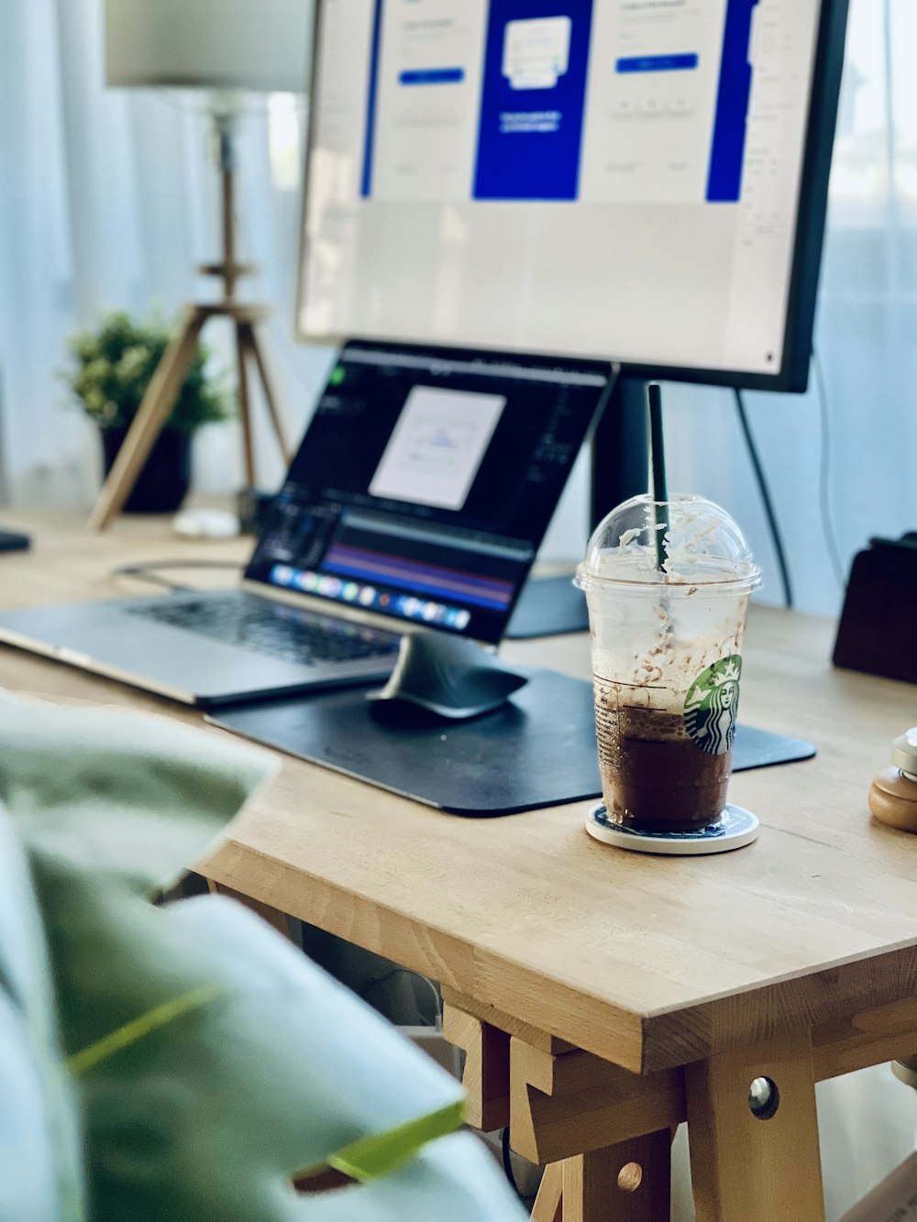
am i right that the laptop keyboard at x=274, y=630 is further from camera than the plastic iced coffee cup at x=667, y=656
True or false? true
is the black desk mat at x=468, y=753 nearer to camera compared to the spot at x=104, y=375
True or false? true
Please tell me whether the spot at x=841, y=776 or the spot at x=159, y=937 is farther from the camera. the spot at x=841, y=776
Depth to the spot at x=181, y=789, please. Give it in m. 0.75 meters
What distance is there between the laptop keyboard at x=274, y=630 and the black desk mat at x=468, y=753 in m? 0.31 meters
